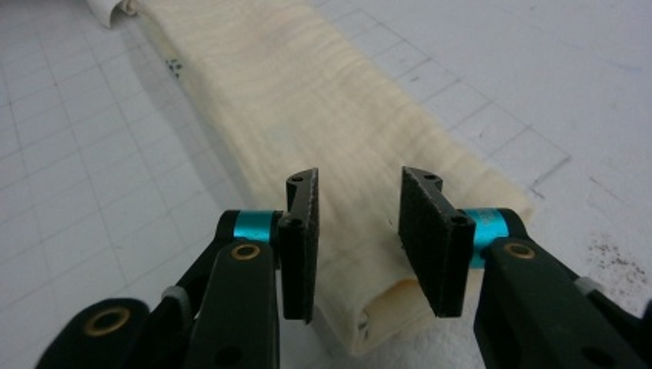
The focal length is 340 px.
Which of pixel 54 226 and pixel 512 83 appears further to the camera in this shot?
pixel 512 83

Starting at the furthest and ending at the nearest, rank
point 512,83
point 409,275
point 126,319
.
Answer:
point 512,83 → point 409,275 → point 126,319

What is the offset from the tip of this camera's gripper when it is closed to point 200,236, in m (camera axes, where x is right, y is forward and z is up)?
(-0.056, 0.014, -0.013)

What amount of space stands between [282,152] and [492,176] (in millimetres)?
75

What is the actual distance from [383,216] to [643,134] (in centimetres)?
11.7

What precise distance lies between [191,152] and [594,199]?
0.16 meters

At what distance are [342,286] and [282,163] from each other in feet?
0.17

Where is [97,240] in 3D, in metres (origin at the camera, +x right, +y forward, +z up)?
(-0.089, 0.130, -0.022)

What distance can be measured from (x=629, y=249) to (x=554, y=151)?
4.3 cm

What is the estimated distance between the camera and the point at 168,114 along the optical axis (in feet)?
0.53

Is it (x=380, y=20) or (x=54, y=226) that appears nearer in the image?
(x=54, y=226)

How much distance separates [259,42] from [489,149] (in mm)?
124

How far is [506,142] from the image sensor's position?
13.7 centimetres

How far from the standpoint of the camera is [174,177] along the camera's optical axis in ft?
0.47

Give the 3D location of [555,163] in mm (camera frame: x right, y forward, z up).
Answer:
(90, 130, 8)

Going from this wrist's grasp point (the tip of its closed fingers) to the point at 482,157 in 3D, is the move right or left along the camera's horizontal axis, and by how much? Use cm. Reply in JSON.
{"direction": "right", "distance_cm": 5.4}

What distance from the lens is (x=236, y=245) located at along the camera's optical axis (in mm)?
69

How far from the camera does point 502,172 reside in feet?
0.42

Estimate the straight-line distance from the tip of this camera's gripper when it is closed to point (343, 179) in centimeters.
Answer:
1.1

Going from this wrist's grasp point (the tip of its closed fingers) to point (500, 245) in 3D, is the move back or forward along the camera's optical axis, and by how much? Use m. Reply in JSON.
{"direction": "back", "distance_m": 0.045}

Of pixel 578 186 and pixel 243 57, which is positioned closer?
pixel 578 186

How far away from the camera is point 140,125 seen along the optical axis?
0.16 metres

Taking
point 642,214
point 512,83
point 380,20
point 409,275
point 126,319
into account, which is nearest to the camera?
point 126,319

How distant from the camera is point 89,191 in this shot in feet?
0.47

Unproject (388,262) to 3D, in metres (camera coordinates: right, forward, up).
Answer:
(0.018, 0.094, -0.022)

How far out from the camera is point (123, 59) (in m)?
0.19

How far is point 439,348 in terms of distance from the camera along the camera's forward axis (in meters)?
0.10
